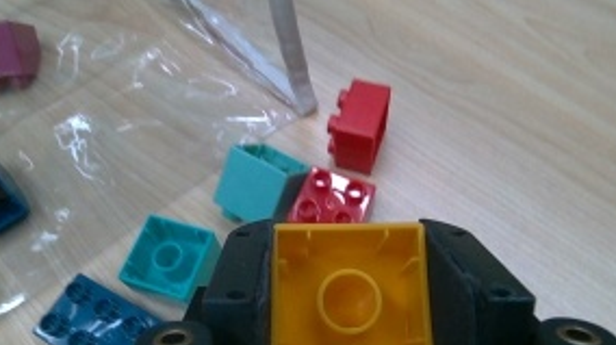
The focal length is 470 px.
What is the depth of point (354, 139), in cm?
21.5
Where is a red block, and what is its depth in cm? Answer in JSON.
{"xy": [358, 124], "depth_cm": 21.2}
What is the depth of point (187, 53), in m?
0.281
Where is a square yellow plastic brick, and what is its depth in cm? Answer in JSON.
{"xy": [348, 270], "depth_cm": 9.4}
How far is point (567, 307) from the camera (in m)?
0.201
